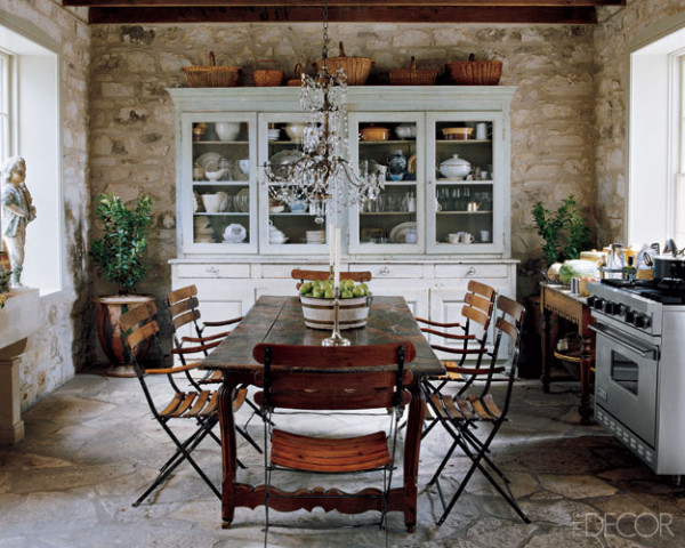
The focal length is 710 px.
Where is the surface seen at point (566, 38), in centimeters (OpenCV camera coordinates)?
(207, -218, 655)

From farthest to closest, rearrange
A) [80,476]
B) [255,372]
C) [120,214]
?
[120,214] > [80,476] > [255,372]

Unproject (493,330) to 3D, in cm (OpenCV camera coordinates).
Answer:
(134, 50, 626)

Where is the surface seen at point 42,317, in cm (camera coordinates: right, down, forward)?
(-234, 34, 554)

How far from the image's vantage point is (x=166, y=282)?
6766 millimetres

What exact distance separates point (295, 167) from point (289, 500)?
9.38 ft

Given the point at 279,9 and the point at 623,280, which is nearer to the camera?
the point at 623,280

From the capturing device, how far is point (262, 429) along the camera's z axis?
4746mm

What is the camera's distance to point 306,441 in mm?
3115

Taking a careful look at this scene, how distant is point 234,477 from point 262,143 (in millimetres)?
3654

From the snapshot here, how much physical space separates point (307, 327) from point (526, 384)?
9.11 ft

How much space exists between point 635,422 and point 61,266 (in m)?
4.49

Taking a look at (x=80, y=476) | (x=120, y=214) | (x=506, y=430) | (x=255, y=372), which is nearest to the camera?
(x=255, y=372)

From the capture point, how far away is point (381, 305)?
15.6 feet

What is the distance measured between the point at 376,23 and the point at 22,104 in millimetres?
3117

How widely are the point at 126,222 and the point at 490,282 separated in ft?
10.6

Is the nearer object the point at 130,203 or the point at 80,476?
the point at 80,476

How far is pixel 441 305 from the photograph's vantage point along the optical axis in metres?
6.18

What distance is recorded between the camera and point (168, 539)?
125 inches

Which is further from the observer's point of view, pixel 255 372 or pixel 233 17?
pixel 233 17

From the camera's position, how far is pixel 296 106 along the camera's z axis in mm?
6266

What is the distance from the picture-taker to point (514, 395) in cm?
569

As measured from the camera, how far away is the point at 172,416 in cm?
351
